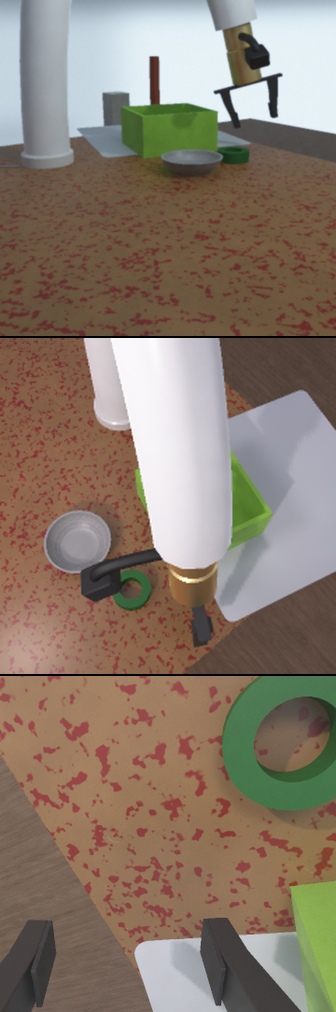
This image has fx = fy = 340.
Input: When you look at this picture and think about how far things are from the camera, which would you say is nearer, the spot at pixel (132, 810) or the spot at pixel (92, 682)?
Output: The spot at pixel (92, 682) is closer to the camera.
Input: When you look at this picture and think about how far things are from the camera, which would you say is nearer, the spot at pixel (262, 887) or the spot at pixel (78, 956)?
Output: The spot at pixel (262, 887) is closer to the camera.
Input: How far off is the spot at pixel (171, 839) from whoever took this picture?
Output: Approximately 18.3 cm.
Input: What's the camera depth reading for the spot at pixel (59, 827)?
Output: Around 18.9 cm.
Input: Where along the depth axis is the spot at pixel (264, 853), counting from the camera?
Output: The camera is 18.0 cm from the spot at pixel (264, 853).
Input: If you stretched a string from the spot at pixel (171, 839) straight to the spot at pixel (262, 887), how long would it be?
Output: Around 5.4 cm, point to point.
